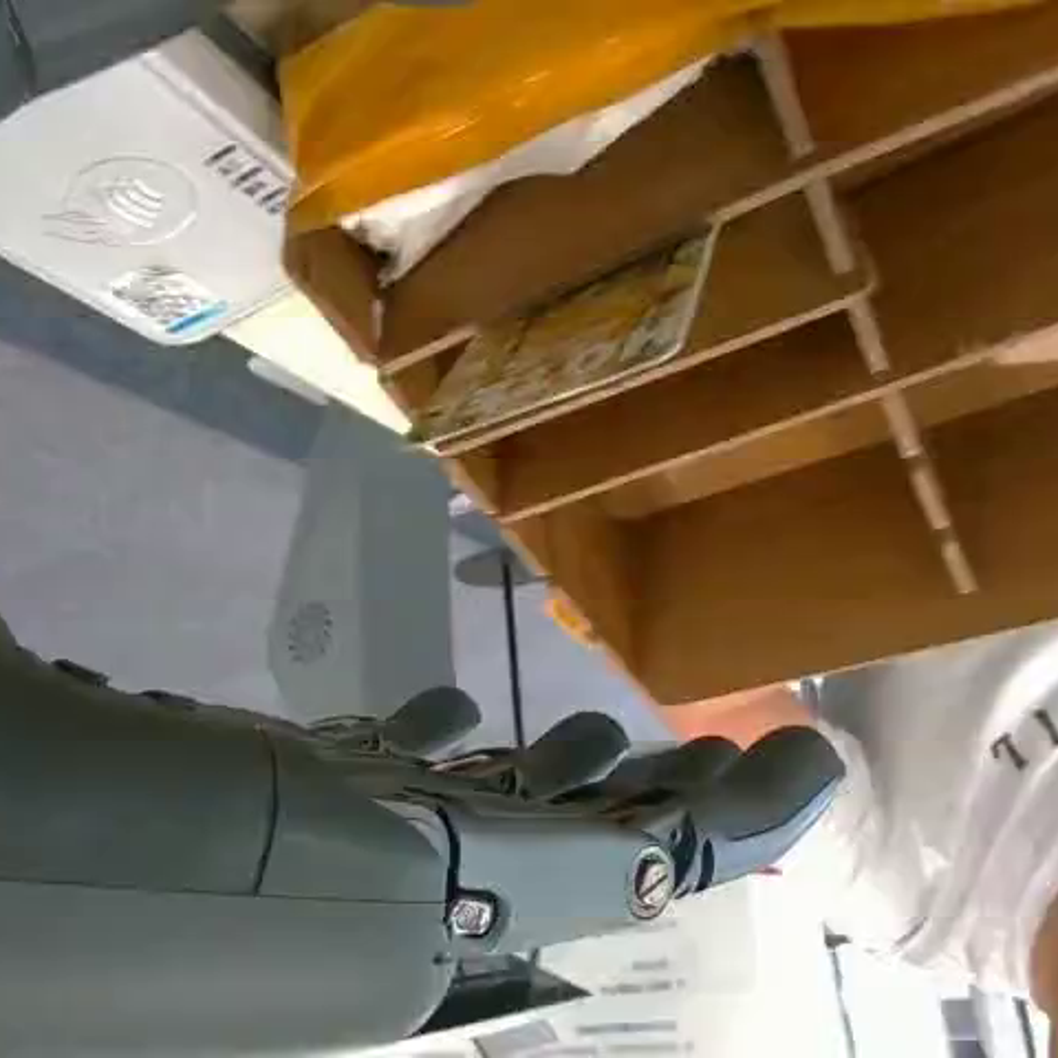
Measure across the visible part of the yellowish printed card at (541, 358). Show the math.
Physical span ≈ 5.7 cm
Endpoints: (425, 410), (699, 289)
Span in pixels = sqrt((699 - 425)^2 + (410 - 289)^2) = 300 px
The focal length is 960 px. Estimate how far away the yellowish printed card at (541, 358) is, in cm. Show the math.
Distance from the camera = focal length * physical span / span in pixels = 960 * 5.7 / 300 = 18.2 cm
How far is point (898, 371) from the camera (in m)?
0.20
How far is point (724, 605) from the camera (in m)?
0.29
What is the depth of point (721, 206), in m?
0.18
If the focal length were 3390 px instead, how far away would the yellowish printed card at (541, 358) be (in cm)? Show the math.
Distance from the camera = focal length * physical span / span in pixels = 3390 * 5.7 / 300 = 64.4 cm
